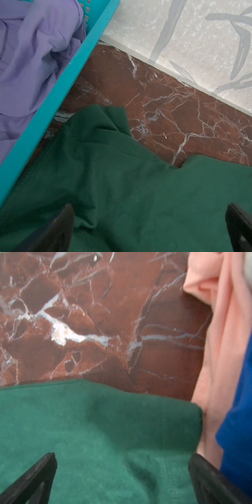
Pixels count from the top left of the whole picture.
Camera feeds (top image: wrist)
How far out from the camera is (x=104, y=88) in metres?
0.307

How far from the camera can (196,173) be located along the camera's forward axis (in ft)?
0.929

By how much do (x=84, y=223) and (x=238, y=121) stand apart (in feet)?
1.348

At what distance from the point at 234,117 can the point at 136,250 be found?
37.0 cm

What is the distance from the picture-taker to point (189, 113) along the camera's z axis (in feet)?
1.110

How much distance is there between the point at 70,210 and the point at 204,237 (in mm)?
249

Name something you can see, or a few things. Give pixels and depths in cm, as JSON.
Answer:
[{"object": "turquoise perforated basket", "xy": [50, 106], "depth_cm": 15.6}]

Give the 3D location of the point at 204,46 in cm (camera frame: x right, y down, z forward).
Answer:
(18.2, -17.1, 33.2)

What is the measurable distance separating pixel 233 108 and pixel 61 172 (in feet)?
1.410

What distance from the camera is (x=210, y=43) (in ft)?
1.052

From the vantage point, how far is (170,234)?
9.11 inches

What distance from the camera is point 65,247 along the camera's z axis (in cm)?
9.3

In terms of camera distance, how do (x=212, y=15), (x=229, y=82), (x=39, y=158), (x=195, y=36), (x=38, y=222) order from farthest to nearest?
(x=229, y=82), (x=195, y=36), (x=212, y=15), (x=39, y=158), (x=38, y=222)

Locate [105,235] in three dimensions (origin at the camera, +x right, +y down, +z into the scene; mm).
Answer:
(-25, 136, 215)

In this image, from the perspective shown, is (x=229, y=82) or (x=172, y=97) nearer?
(x=172, y=97)

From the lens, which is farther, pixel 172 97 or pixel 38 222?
pixel 172 97

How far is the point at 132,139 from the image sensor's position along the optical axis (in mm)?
277

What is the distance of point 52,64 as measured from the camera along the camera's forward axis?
0.741 feet
